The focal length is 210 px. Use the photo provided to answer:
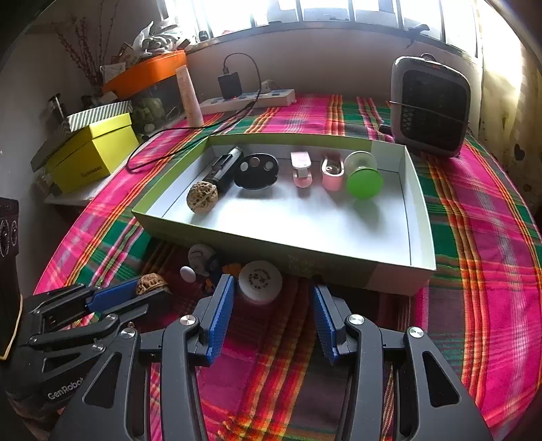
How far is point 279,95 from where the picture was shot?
1.263ft

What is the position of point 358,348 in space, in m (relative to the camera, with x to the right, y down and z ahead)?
(0.032, 0.044, 0.061)

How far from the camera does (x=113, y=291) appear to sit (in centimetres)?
11.9

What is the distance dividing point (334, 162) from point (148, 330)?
0.22 meters

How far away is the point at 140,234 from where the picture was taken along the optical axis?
0.20 m

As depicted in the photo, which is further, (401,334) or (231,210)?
(231,210)

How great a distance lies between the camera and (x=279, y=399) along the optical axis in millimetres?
88

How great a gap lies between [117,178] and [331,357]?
17.24 inches

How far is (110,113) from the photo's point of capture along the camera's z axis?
328 mm

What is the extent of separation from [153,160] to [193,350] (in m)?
0.33

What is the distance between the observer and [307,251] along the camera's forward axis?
0.11 m

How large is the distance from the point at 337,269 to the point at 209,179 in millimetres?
151

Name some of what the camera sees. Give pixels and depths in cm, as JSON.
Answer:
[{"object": "black cylinder", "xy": [224, 168], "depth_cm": 21.0}, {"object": "white round lid", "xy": [260, 280], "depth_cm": 12.0}, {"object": "power strip", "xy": [247, 100], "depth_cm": 40.8}, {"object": "heater", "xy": [429, 105], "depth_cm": 16.8}, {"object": "green spool", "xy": [364, 176], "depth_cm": 15.8}, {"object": "pink-and-white clip", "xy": [301, 170], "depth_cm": 19.0}]

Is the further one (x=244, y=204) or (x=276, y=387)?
(x=244, y=204)

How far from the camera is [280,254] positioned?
0.404 ft

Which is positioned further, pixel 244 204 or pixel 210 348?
pixel 244 204

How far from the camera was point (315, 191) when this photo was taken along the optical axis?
192 mm

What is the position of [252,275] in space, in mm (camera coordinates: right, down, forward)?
(-10, 28, 122)
